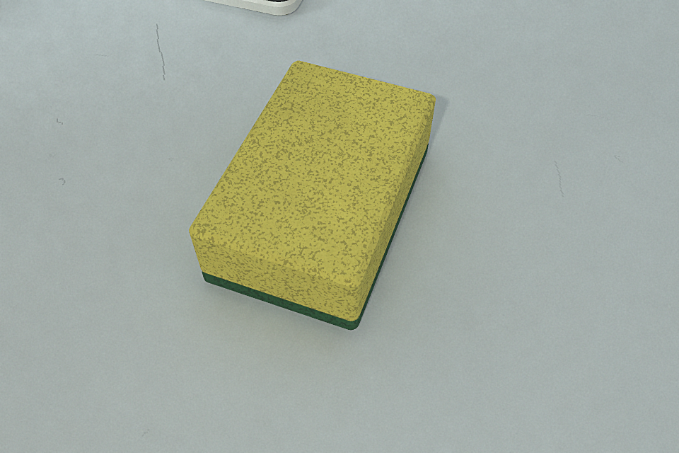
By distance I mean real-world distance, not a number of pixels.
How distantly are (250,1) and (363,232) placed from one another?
176mm

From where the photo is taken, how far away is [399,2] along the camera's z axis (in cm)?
35.2

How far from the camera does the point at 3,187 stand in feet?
0.906

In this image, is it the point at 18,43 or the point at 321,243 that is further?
the point at 18,43

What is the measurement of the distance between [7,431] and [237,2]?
23.2 centimetres

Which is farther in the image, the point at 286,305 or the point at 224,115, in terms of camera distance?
the point at 224,115

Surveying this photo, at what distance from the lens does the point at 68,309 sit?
0.795 feet

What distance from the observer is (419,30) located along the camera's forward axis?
338 millimetres

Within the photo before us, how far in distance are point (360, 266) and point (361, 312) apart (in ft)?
0.092

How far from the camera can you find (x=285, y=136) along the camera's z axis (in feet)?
0.814

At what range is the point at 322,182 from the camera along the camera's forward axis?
0.235m

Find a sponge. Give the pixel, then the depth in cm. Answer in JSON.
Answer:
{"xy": [315, 193], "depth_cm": 23.2}

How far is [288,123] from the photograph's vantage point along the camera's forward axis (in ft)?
0.827

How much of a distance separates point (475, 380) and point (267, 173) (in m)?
0.103

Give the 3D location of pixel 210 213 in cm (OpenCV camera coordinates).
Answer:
(-4.5, -0.5, 22.7)

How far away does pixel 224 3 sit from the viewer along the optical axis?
1.139 feet

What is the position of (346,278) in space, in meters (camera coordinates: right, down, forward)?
(0.002, 0.017, 0.212)

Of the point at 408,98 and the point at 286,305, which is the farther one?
the point at 408,98
